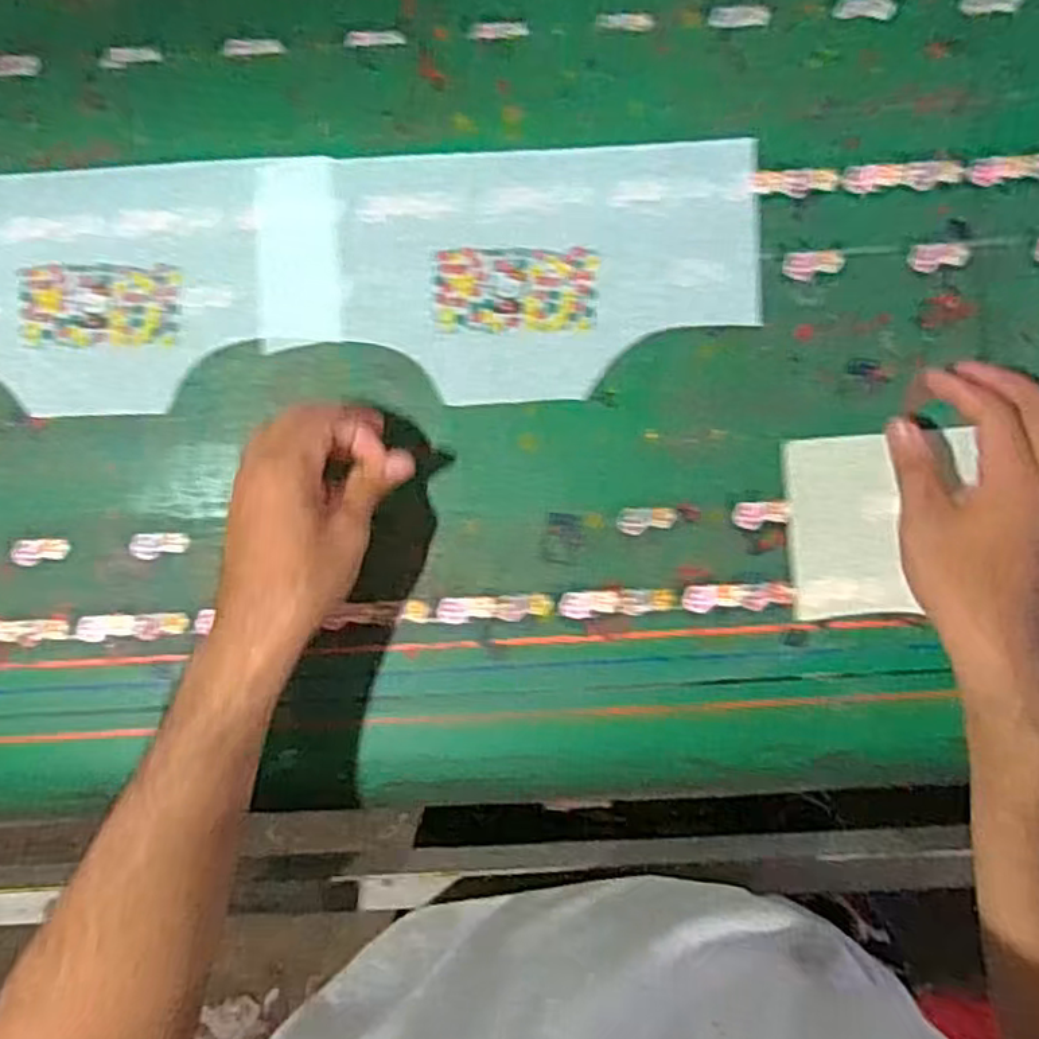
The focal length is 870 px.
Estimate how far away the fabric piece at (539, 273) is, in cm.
53.4
